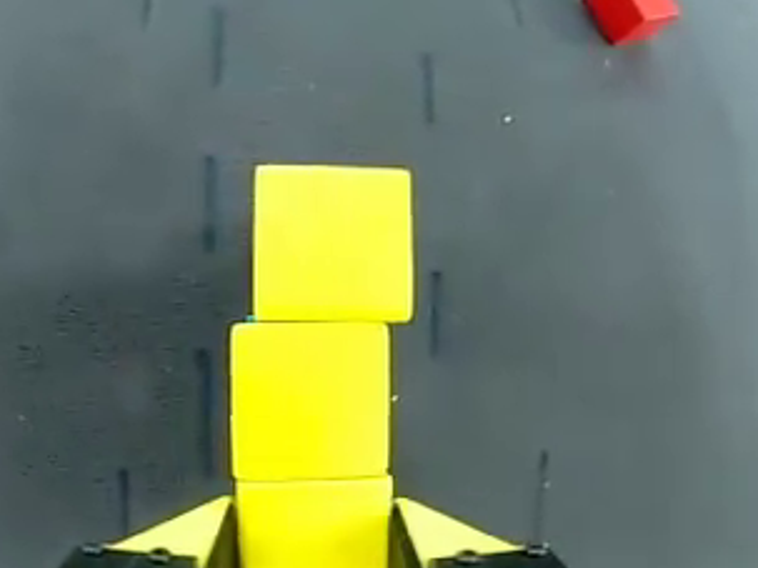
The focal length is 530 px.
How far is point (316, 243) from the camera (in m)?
0.100
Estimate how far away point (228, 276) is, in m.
0.188
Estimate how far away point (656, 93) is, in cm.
20.3
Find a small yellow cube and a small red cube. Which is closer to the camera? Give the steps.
Small yellow cube: pixel (313, 409), depth: about 10.0 cm
Small red cube: pixel (629, 1), depth: about 17.4 cm
Compare the depths: 10.0 < 17.4
Closer to the camera: small yellow cube
